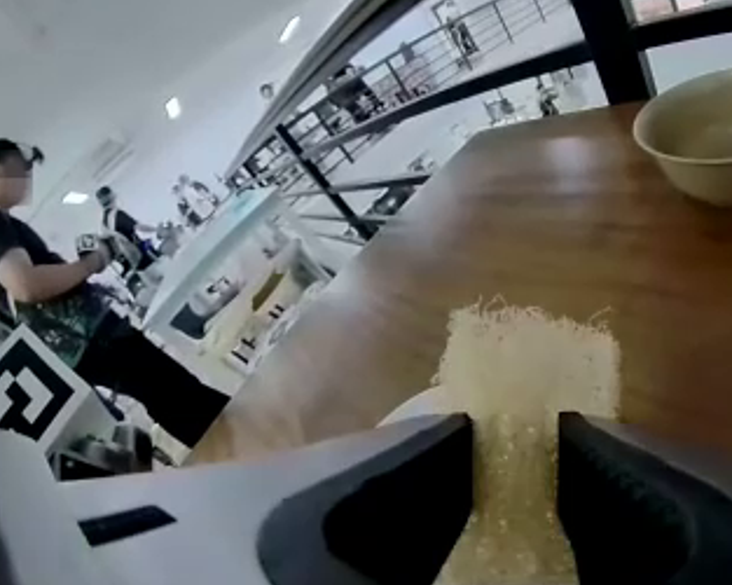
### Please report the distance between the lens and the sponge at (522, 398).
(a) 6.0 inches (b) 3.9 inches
b

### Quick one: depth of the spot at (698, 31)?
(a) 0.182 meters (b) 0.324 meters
a

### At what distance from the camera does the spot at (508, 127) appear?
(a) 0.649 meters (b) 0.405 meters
b

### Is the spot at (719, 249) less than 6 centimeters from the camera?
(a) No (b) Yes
a

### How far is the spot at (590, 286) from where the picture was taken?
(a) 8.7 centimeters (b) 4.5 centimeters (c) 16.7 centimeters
c

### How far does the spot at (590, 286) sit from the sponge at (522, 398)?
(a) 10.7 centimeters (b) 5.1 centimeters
a

